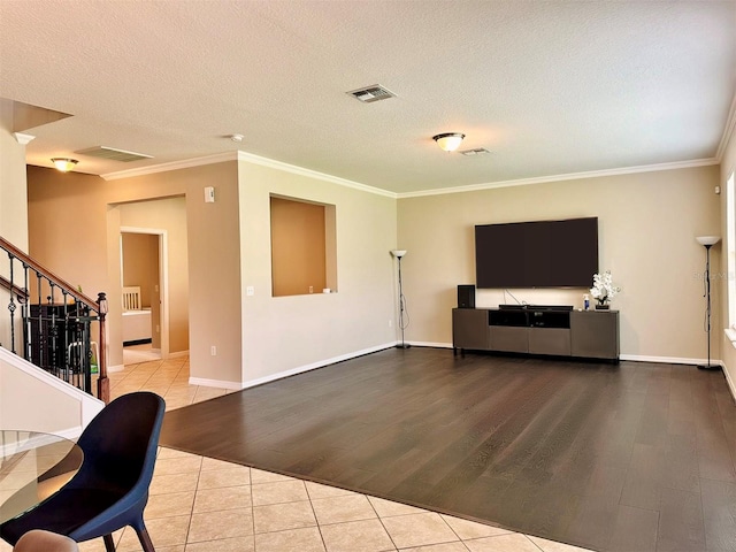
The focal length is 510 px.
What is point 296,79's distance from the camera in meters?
3.41

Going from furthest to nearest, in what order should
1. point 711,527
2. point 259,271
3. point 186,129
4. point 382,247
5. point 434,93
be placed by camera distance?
point 382,247 > point 259,271 > point 186,129 > point 434,93 > point 711,527

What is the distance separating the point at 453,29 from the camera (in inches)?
108

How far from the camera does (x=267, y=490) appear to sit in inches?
118

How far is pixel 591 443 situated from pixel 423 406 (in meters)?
1.53

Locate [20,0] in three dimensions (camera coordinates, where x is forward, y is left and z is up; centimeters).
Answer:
(237, 161, 128)

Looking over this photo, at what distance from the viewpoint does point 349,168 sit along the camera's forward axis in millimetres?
6406

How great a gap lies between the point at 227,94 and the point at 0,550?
2965 millimetres

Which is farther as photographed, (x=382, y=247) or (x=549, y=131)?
(x=382, y=247)

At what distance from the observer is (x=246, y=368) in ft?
18.6

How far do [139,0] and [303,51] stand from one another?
0.90 m

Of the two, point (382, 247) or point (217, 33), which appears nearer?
point (217, 33)

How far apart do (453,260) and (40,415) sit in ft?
19.3

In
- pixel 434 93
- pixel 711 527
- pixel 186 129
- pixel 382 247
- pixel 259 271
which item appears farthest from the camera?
pixel 382 247

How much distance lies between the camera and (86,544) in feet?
8.08

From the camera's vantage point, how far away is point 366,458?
11.4ft

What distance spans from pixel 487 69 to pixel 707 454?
2944 millimetres

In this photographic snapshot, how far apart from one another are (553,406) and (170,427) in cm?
337

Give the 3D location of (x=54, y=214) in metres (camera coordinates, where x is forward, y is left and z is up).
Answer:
(6.75, 4.13, 0.81)

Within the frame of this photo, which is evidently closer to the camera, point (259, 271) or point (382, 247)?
point (259, 271)

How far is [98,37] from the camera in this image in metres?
2.77

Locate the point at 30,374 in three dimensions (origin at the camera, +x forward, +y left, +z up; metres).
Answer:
(3.67, 2.42, -0.70)

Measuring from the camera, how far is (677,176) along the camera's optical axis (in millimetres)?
6430
